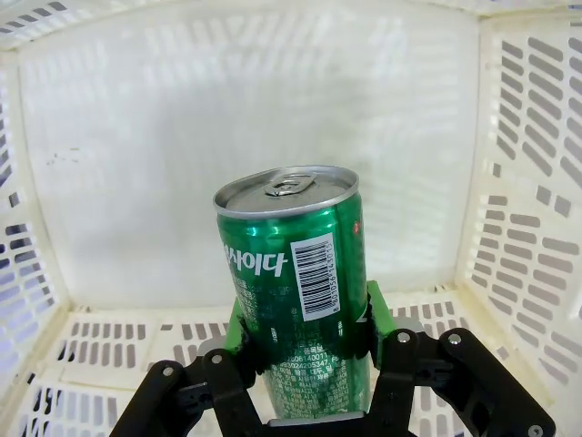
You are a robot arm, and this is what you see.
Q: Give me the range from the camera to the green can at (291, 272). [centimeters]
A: Along the camera's viewing axis, the green can at (291, 272) is 10 centimeters out.
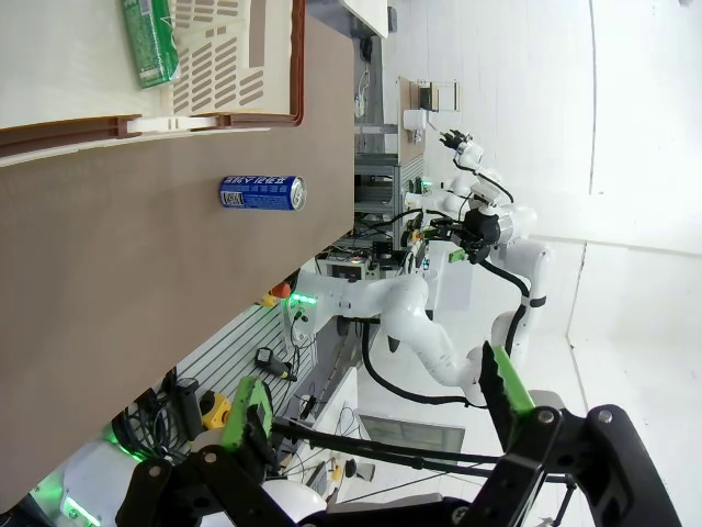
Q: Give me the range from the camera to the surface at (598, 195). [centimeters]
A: Along the camera's viewing axis, the surface at (598, 195) is 386 centimeters out.
